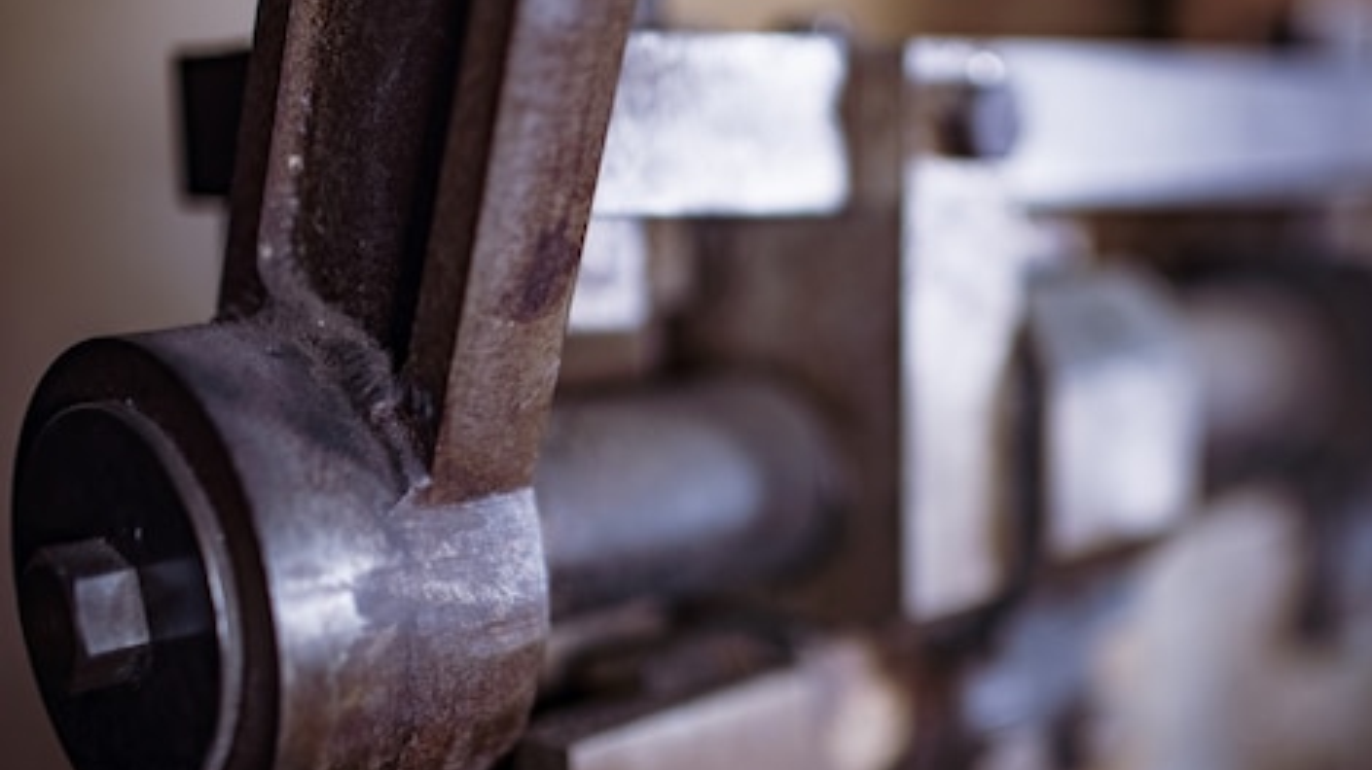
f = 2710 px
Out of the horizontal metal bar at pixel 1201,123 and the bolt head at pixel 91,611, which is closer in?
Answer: The bolt head
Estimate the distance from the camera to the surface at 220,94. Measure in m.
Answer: 0.439 m
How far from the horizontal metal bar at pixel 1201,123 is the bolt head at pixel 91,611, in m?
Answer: 0.295 m
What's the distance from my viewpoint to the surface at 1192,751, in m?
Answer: 0.616 m
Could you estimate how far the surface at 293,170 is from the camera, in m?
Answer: 0.387 m
